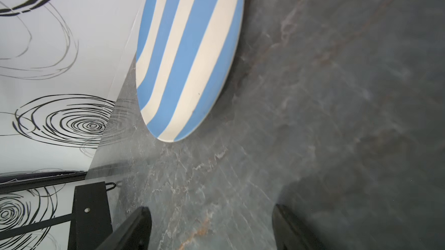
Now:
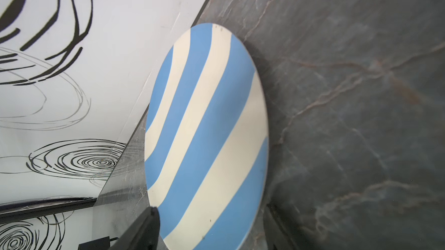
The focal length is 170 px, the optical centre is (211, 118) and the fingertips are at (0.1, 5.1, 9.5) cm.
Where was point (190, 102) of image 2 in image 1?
[177, 8]
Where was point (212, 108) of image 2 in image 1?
out of view
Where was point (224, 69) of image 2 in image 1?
out of view
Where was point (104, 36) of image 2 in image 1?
out of view
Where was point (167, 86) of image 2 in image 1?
[156, 8]
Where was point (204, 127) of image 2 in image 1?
[191, 19]
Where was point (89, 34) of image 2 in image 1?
out of view
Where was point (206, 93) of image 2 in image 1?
out of view
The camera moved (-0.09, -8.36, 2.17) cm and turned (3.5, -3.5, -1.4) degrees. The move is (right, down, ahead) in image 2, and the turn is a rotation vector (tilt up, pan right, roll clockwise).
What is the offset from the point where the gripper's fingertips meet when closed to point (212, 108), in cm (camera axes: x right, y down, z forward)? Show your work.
Match in image 1: out of view, so can't triangulate
Estimated depth ≈ 13.7 cm
Right of the camera = (x - centre x) × depth / focal length = (212 - 211) × 13.7 / 170 = 0.1 cm
Down from the camera = (y - centre y) × depth / focal length = (108 - 118) × 13.7 / 170 = -0.8 cm
Offset = (right, down, depth) - fingertips = (0.1, -0.8, 13.7) - (0.1, 5.1, 9.5) = (0.0, -5.9, 4.2) cm
Between the fingers? no
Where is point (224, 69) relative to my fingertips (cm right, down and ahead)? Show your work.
Match in image 1: out of view, so can't triangulate
Estimated depth ≈ 12.8 cm
Right of the camera ≈ 0.9 cm
Down from the camera ≈ -3.4 cm
Offset = (right, down, depth) - fingertips = (0.9, -3.4, 12.8) - (0.1, 5.1, 9.5) = (0.8, -8.5, 3.3) cm
Between the fingers? no
